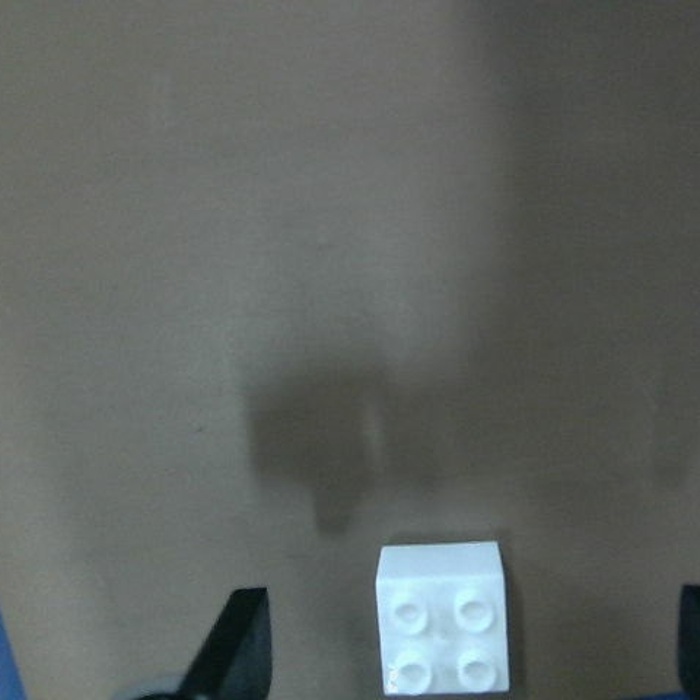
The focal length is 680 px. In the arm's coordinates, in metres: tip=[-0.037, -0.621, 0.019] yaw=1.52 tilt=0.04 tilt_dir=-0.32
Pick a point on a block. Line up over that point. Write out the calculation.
Block: at (442, 617)
Going straight down, the gripper lands at: (474, 568)
Offset right in the image ≈ -0.008 m
Offset up in the image ≈ -0.012 m
Image right, in the arm's axes = (cos(yaw), sin(yaw)) = (cos(1.52), sin(1.52)) = (0.051, 0.999)
Image up, in the arm's axes = (-sin(yaw), cos(yaw)) = (-0.999, 0.051)
Move = offset right × image right + offset up × image up = -0.008 × (0.051, 0.999) + (-0.012) × (-0.999, 0.051) = (0.012, -0.009) m
Goal = tip + move = (-0.037, -0.621) + (0.012, -0.009) = (-0.025, -0.630) m
Length of the move = √(0.012² + (-0.009)²) = 0.015 m
Lined up before the move (within 0.02 m)? 0.015 < 0.02, so yes
